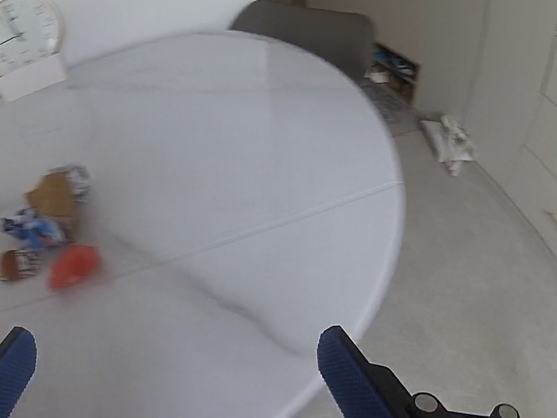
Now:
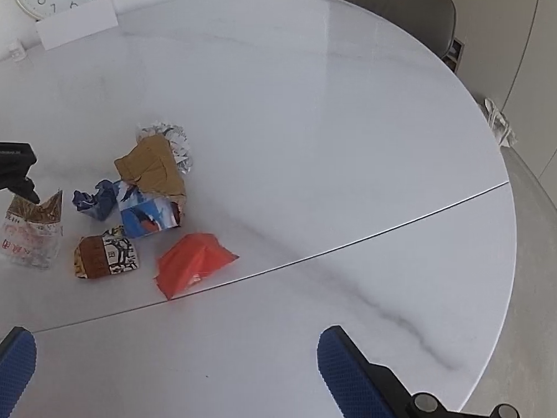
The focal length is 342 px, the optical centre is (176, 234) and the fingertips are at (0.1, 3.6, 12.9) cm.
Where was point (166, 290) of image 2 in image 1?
[53, 289]
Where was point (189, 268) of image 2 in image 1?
[69, 272]
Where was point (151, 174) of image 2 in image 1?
[49, 202]
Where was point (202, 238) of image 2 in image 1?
[82, 250]
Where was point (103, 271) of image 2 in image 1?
[16, 275]
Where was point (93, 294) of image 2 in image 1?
[7, 293]
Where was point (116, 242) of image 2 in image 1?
[26, 254]
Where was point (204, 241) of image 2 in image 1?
[83, 251]
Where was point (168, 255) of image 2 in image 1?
[58, 263]
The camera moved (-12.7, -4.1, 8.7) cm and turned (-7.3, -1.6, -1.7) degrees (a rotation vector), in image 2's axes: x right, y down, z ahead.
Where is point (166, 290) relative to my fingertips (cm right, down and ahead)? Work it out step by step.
Match in image 1: (53, 289)
Lens distortion: too large to triangulate
Depth ≈ 29.2 cm
Right of the camera = (x − centre x) × depth / focal length = (166 − 176) × 29.2 / 342 = -0.9 cm
Down from the camera = (y − centre y) × depth / focal length = (290 − 234) × 29.2 / 342 = 4.8 cm
From the fingertips = (right, down, depth) − fingertips = (-0.9, 4.8, 29.2) − (0.1, 3.6, 12.9) = (-1.0, 1.2, 16.3) cm
Between the fingers? no
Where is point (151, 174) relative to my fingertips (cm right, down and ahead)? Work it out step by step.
Match in image 1: (49, 202)
Lens distortion: too large to triangulate
Depth ≈ 31.3 cm
Right of the camera = (x − centre x) × depth / focal length = (151 − 176) × 31.3 / 342 = -2.3 cm
Down from the camera = (y − centre y) × depth / focal length = (174 − 234) × 31.3 / 342 = -5.5 cm
From the fingertips = (right, down, depth) − fingertips = (-2.3, -5.5, 31.3) − (0.1, 3.6, 12.9) = (-2.4, -9.1, 18.4) cm
Between the fingers? no
